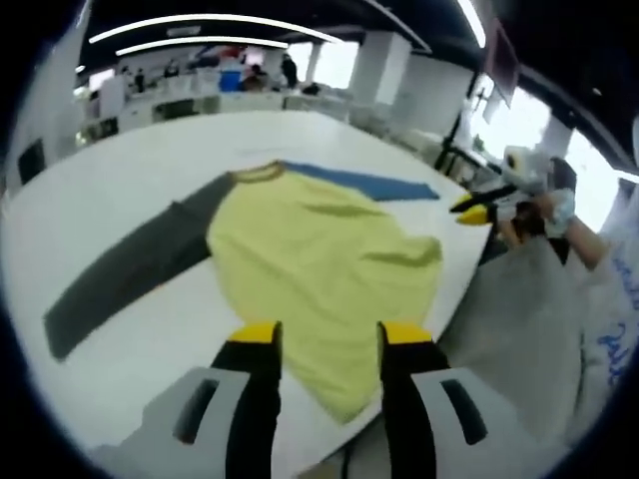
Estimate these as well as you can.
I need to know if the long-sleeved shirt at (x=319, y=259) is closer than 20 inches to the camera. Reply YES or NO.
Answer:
YES
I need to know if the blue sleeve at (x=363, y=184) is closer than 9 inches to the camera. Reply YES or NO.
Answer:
NO
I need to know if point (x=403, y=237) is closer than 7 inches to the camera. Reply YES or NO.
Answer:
NO
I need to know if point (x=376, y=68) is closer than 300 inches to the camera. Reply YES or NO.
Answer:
YES
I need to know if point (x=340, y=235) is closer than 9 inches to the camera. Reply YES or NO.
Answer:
NO
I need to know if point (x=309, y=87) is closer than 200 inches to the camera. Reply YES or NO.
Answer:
YES
